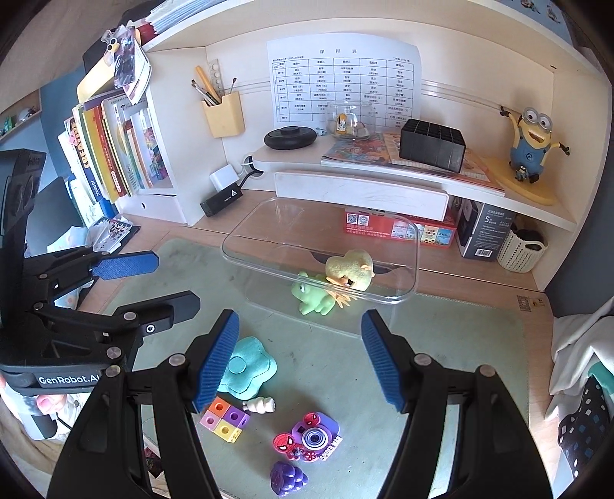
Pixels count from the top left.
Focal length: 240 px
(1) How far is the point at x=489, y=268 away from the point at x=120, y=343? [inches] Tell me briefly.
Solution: About 19.8 inches, straight-line.
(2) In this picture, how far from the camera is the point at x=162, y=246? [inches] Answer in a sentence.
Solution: The depth is 18.0 inches.
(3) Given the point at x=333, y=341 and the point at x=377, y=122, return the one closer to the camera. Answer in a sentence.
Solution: The point at x=333, y=341 is nearer the lens.
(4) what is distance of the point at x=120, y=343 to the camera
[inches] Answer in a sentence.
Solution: I'd say 3.0 inches.
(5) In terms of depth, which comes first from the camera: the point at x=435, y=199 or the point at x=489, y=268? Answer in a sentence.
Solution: The point at x=435, y=199 sits closer.
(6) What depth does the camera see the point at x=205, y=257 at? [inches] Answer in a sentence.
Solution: The camera is 16.5 inches from the point at x=205, y=257.
